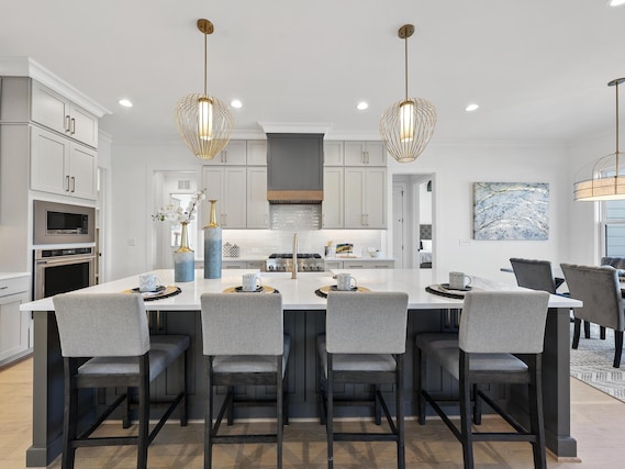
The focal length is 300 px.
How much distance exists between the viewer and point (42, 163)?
2.82 metres

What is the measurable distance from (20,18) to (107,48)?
1.72 ft

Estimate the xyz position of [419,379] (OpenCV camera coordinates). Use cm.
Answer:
(69, 95, 200)

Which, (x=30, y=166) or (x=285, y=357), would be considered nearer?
(x=285, y=357)

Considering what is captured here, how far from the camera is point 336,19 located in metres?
2.13

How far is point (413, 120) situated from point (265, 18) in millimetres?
1260

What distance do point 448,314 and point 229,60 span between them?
8.78 ft

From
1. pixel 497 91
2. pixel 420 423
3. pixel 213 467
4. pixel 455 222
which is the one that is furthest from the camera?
pixel 455 222

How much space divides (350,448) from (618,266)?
3.97m

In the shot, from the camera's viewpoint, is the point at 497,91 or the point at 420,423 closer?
the point at 420,423

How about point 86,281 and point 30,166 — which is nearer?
point 30,166

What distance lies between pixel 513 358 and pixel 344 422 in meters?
1.08

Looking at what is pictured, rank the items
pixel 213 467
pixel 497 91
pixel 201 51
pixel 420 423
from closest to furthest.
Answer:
pixel 213 467, pixel 420 423, pixel 201 51, pixel 497 91

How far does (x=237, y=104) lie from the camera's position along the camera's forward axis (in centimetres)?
350

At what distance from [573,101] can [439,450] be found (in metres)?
4.00

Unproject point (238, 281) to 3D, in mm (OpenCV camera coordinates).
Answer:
(-536, 342, 2150)

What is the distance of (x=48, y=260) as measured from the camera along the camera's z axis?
287cm

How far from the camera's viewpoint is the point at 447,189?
5028 millimetres

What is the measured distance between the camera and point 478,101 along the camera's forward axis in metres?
3.53

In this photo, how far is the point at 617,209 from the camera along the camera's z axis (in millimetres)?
4563

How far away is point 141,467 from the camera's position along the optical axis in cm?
139

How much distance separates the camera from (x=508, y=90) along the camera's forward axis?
328 centimetres

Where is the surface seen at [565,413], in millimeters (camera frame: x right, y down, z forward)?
(1371, 975, 1698)
